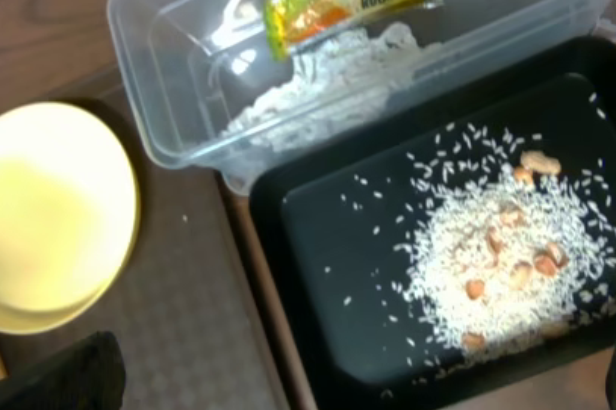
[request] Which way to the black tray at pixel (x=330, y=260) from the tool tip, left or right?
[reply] Left, judging by the image.
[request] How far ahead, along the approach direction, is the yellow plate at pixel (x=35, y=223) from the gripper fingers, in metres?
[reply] 0.291 m along the approach axis.
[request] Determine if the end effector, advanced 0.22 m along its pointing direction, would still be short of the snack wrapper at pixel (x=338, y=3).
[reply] Yes.
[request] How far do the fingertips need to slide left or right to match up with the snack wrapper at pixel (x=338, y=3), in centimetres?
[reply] It's 1.8 cm to the left.
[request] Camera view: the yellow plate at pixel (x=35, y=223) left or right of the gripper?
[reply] Looks like left.
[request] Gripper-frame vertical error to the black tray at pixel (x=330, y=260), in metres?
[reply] For the arm to point straight at the black tray at pixel (x=330, y=260), its up/down shift in the end effector's frame is 0.124 m down.
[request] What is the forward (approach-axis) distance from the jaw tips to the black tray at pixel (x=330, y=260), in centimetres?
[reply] Approx. 24.2 cm.
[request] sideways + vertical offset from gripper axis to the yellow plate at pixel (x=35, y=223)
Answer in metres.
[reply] It's 0.275 m to the left and 0.119 m down in the gripper's frame.
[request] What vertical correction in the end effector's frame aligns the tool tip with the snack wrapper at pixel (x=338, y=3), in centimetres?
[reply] You'd move 5.1 cm up.
